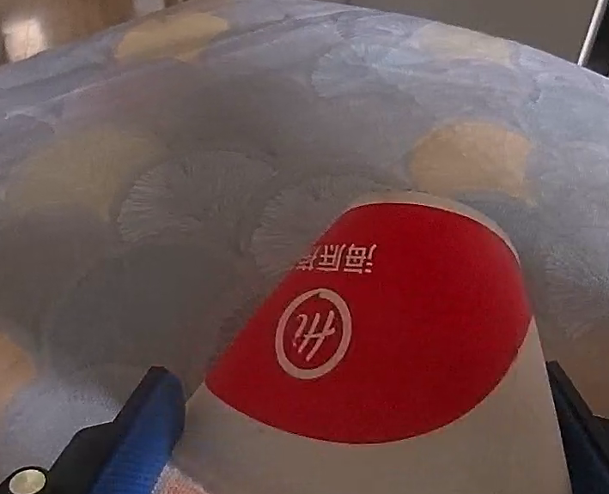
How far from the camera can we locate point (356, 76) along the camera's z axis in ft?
0.714

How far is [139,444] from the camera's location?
3.56 inches

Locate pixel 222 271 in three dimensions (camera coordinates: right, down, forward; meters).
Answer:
(-0.024, 0.007, 0.155)

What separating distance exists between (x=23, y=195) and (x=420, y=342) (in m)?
0.148

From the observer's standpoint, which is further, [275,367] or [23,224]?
[23,224]

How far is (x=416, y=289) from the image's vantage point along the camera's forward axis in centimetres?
10.4

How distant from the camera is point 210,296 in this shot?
14.9 centimetres

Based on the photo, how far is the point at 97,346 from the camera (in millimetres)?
137

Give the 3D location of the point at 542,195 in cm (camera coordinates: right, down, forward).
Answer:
(8.7, -1.9, 17.9)

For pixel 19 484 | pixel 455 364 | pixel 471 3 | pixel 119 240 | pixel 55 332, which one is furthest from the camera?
pixel 471 3

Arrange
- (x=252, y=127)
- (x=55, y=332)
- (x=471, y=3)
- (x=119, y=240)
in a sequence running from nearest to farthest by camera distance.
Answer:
(x=55, y=332) < (x=119, y=240) < (x=252, y=127) < (x=471, y=3)

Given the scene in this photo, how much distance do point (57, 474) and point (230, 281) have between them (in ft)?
0.279

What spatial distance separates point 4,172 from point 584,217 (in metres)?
0.217

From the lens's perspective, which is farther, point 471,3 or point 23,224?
point 471,3

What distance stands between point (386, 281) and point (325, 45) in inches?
6.26

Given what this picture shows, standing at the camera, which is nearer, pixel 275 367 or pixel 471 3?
pixel 275 367

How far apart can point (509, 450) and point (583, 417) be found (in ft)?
0.053

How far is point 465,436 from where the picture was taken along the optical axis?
0.284 ft

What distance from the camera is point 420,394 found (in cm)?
9.3

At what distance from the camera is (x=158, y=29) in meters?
0.236

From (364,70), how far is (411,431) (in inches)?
6.75

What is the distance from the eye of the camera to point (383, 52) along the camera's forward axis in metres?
0.230

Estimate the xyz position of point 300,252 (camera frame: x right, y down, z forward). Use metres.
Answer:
(-0.001, 0.002, 0.160)
